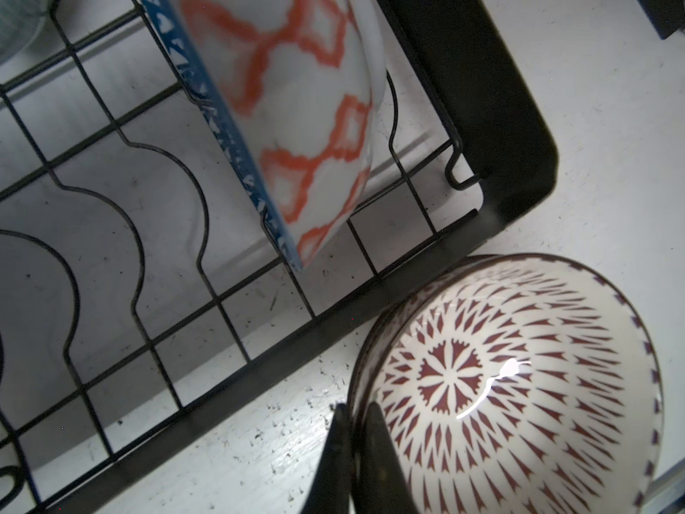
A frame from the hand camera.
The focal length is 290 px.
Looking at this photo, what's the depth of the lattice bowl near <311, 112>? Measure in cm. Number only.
6.0
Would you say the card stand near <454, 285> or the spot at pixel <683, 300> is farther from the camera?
Card stand not visible.
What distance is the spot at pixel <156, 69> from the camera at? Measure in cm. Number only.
15.3
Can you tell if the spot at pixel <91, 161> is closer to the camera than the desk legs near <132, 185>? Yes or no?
No desk legs visible.
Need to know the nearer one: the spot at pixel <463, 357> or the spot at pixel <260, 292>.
spot at pixel <463, 357>
